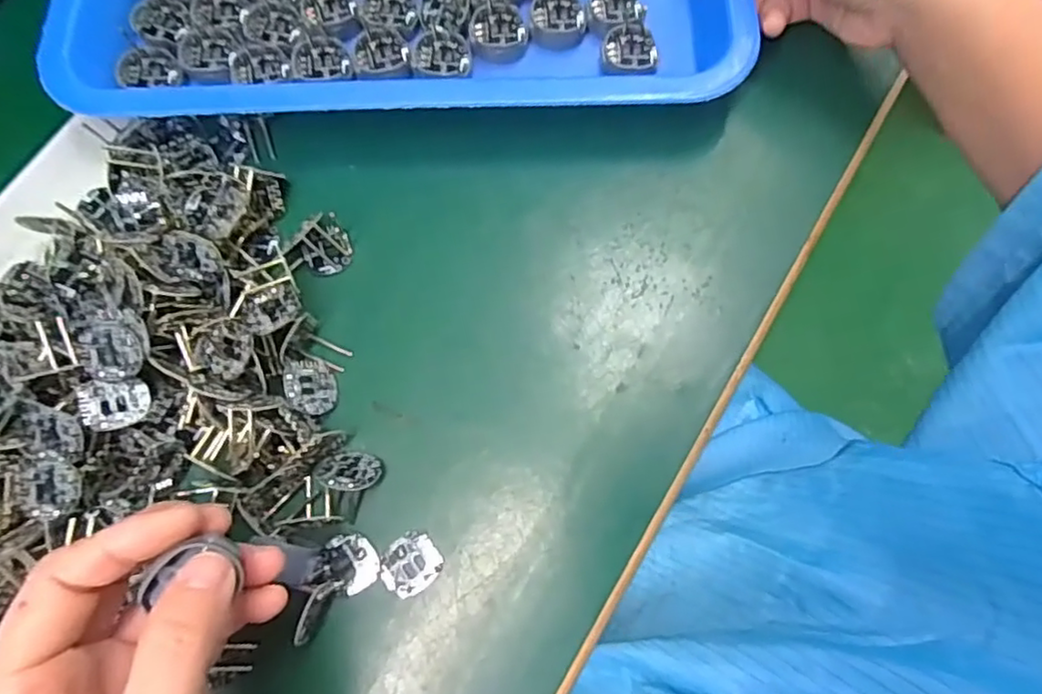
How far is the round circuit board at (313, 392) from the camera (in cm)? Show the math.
Edges: (310, 359), (310, 418)
Actual span ≈ 2.5 cm
Span in pixels = 418 - 359 = 59 px
Focal length ≈ 640 px
Distance from the camera = focal length · actual span / span in pixels = 640 · 2.5 / 59 = 27.1 cm
